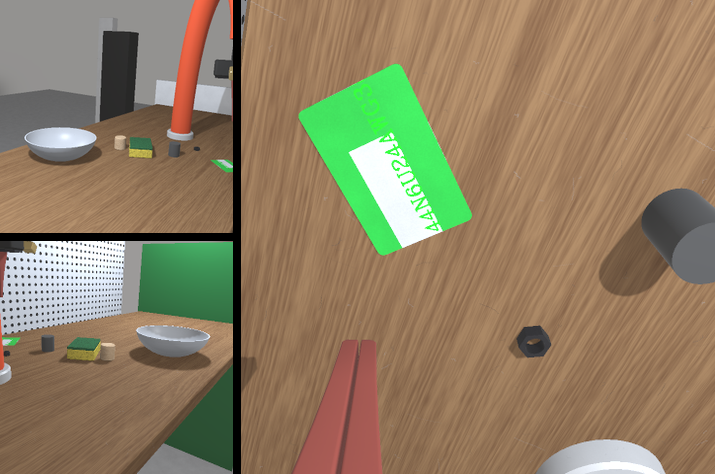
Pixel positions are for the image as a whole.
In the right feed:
fingertips to the cylinder at pixel (687,234) under 13 inches?
Yes
To grab the nut at pixel (533,347), do I steer left or right?
Right
How should the TCP move, along its own three axes, to reach the card at pixel (386,160)? In inches, please. Write numbers in words.
Right by zero inches, up by one inch, forward by five inches
End effector frame, image vertical: up or down toward the nut at pixel (533,347)?
Down
What is the remaining forward travel for the fingers to reach the nut at pixel (533,347)? In inches, please. Write numbers in words.
Five inches
